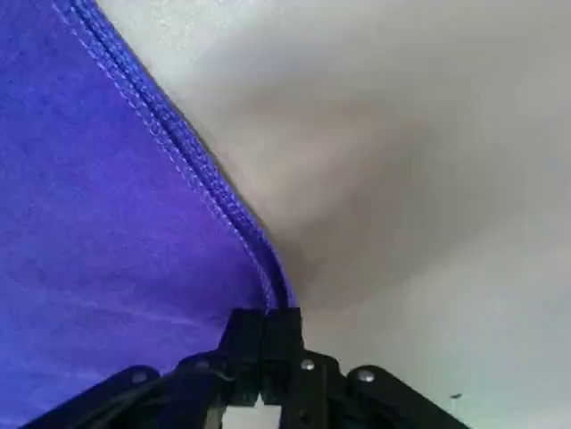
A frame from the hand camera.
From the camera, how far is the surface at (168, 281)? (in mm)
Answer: about 169 millimetres
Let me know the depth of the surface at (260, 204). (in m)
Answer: about 0.153 metres
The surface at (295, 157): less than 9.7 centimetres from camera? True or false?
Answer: false
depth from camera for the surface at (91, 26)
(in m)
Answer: about 0.119 metres
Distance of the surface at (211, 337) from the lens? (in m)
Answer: about 0.186 metres
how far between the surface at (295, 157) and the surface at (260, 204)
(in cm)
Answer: about 2.6 centimetres
